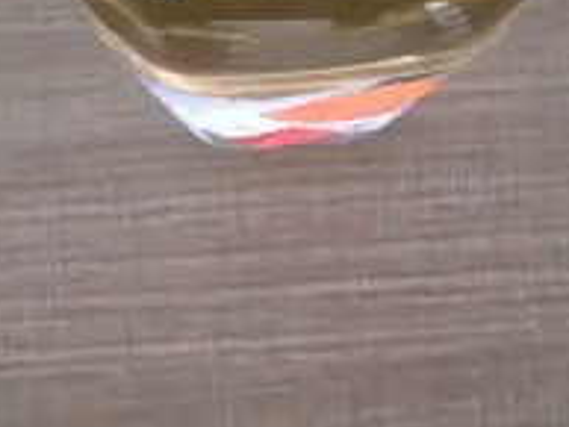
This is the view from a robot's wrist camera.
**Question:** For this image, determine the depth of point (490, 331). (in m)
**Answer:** 0.252 m, roughly.

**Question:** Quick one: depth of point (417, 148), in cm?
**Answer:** The depth is 25.3 cm.

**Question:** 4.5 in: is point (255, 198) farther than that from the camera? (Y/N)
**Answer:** Y.

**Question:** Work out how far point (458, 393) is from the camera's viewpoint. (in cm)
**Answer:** Depth: 25.1 cm.

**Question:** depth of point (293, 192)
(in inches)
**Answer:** I'd say 9.9 in.

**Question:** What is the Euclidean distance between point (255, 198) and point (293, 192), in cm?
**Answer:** roughly 1.0 cm

